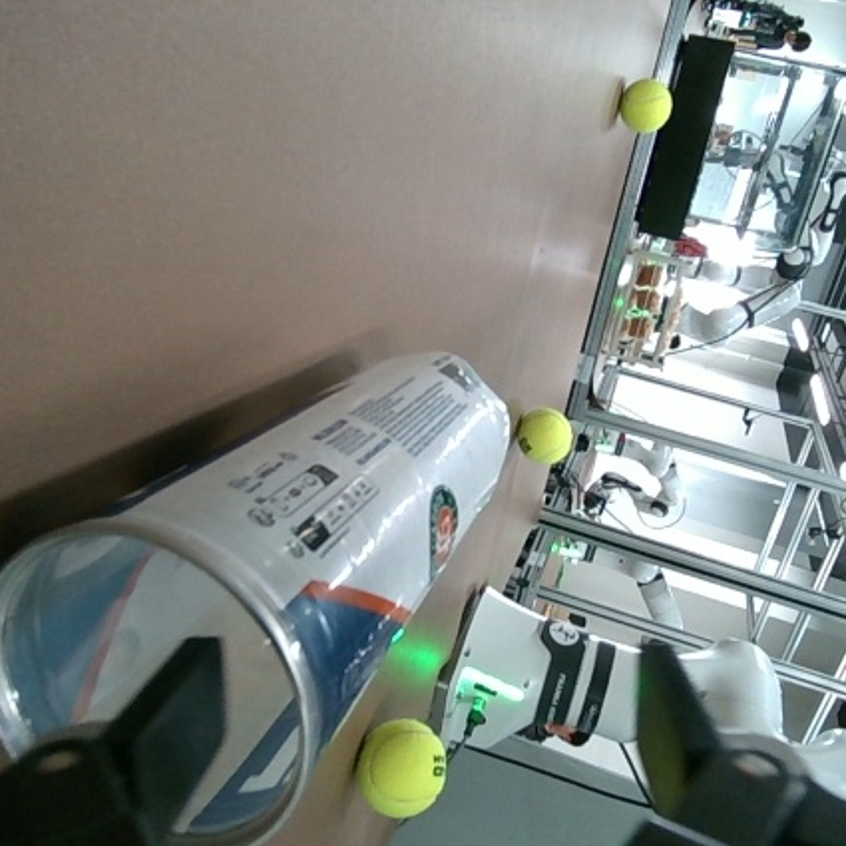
in-plane offset from the tool axis to the can at (337, 492):
left 2.5 cm; up 3.7 cm
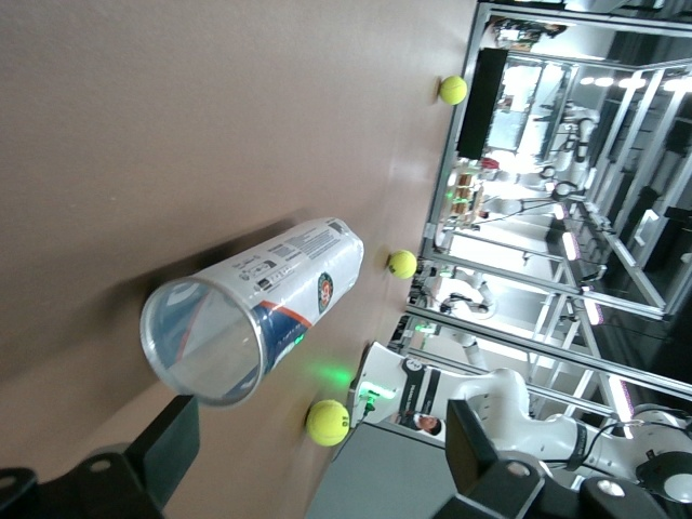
in-plane offset from the tool axis to the tennis can at (255, 308):
left 3.9 cm; up 3.4 cm
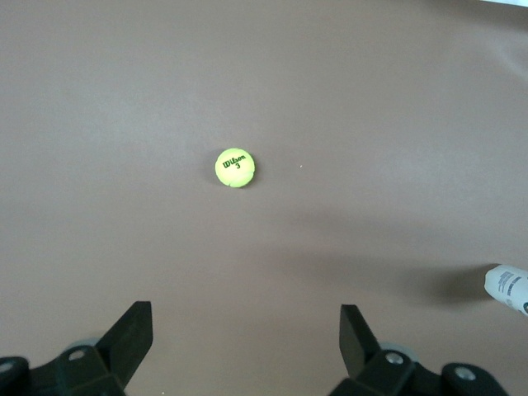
in-plane offset from the tool axis to the tennis ball at (235, 167):
left 4.3 cm; up 8.6 cm
